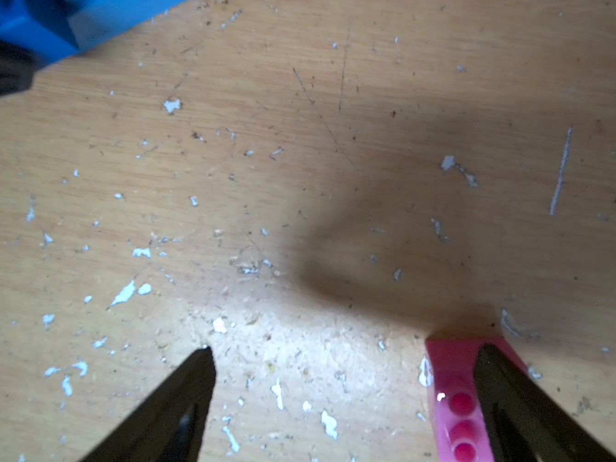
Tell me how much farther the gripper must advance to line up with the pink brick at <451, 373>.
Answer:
0.6 centimetres
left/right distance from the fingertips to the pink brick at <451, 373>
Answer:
3.9 centimetres to the right
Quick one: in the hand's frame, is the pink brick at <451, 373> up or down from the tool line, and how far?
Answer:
1.2 centimetres down
